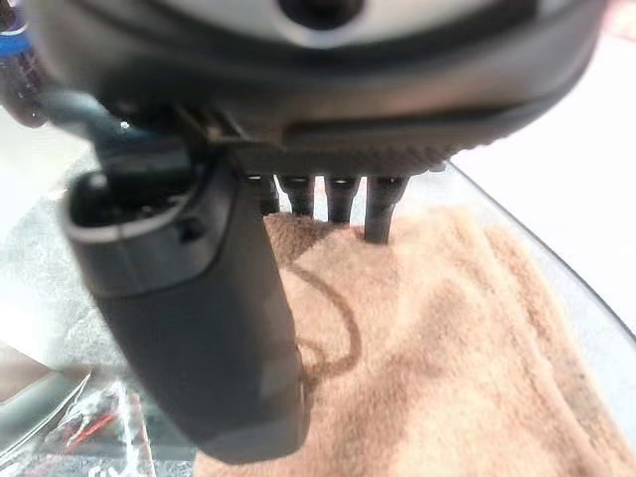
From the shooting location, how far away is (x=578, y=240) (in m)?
0.237

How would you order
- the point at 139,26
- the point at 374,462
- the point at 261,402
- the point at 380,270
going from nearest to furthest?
1. the point at 139,26
2. the point at 261,402
3. the point at 374,462
4. the point at 380,270

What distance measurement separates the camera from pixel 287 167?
0.254 feet

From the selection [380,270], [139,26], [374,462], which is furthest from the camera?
[380,270]

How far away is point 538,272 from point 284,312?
0.627 feet

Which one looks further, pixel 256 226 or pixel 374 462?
pixel 374 462

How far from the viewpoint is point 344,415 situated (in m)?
0.130

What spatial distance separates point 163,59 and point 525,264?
21.7cm

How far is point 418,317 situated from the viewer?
0.156m

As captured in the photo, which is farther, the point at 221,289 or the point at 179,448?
the point at 179,448

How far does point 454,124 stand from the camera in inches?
2.06

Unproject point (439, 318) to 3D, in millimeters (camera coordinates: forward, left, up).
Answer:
(158, -65, -37)

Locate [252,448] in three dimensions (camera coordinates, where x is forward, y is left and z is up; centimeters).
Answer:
(6.3, 1.3, -4.2)

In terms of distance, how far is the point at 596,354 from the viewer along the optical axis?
174 mm

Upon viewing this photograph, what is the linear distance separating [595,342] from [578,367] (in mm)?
37

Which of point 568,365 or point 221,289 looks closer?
point 221,289

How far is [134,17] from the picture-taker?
0.122 ft

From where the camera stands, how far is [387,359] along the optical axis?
0.144 metres

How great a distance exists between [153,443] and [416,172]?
17.8cm

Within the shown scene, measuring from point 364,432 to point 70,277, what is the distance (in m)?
0.263

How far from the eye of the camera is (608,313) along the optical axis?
0.633 ft

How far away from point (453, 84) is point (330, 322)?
121mm

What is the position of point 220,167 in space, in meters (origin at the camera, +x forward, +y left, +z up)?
(0.049, 0.016, 0.013)
